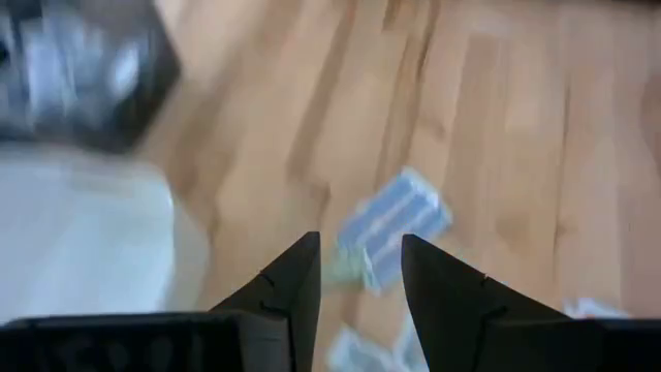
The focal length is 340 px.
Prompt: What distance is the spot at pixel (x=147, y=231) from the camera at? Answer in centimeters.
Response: About 26.4 cm.

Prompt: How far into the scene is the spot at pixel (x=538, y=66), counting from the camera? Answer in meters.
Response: 0.318 m, roughly.

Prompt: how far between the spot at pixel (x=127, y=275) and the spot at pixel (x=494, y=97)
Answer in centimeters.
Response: Approximately 34.3 cm.

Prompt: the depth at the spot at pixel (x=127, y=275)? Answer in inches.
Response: 9.9 in, roughly.

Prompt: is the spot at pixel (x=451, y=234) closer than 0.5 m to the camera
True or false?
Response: true

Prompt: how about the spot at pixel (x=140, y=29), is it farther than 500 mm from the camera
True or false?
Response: false

